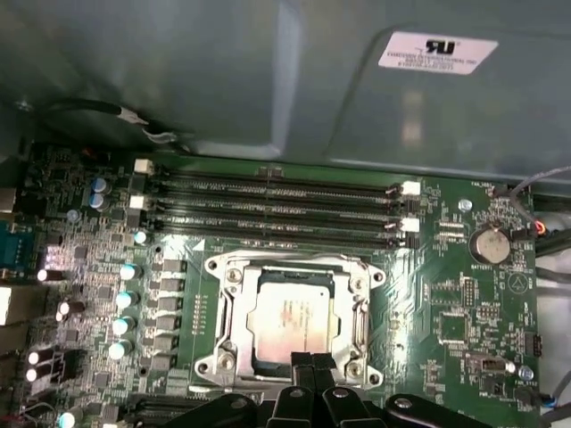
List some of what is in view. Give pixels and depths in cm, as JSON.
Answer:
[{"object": "green motherboard", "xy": [455, 308], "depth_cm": 20.3}, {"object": "cpu cover", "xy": [234, 314], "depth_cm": 19.1}]

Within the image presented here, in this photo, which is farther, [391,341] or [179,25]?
[391,341]

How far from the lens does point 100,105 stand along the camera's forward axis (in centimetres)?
15.3

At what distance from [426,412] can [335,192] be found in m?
0.132

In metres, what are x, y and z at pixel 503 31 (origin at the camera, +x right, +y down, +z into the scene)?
(0.058, -0.050, 0.093)

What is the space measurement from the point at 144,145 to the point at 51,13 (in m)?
0.098

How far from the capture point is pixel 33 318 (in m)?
0.189

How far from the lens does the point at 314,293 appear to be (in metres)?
0.192

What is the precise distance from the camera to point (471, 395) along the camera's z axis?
19.6 centimetres

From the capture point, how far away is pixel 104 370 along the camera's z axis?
0.620 ft

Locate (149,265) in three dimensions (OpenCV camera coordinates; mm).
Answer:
(-77, 26, 198)

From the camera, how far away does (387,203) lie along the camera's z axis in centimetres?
20.7

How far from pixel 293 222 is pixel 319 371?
91mm

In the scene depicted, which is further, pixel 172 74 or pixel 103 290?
pixel 103 290

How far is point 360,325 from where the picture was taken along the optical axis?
19.3 cm

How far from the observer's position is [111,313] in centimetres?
19.3

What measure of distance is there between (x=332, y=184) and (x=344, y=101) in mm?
76

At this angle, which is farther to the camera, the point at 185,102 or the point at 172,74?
the point at 185,102
